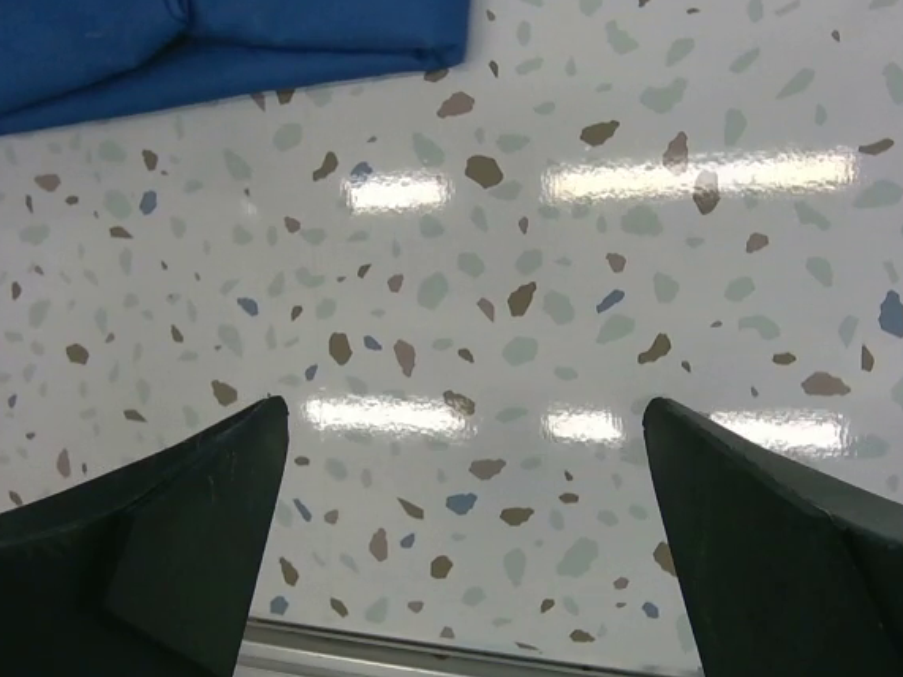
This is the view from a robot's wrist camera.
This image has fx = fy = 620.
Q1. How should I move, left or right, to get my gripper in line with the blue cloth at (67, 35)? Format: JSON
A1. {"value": "left"}

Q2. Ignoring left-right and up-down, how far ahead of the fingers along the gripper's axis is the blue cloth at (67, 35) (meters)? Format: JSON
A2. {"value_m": 0.293}

